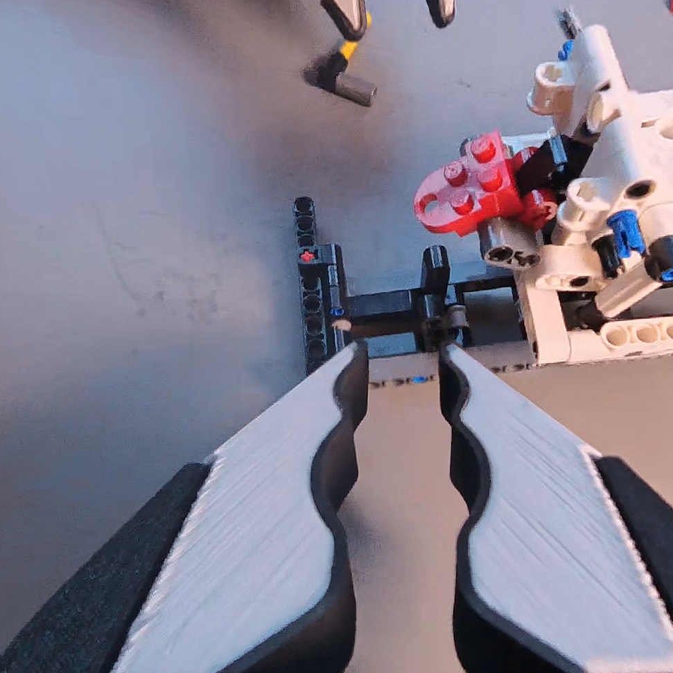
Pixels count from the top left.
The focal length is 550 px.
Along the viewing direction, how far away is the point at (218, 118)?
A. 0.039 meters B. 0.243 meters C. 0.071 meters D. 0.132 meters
B
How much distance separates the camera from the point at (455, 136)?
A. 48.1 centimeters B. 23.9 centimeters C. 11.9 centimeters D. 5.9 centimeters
B
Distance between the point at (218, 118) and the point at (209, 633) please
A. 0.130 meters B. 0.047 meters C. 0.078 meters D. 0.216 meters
D
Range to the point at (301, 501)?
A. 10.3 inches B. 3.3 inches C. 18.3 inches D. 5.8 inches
B
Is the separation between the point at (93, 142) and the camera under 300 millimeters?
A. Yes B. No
A
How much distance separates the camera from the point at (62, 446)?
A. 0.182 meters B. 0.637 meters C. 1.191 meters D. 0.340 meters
A
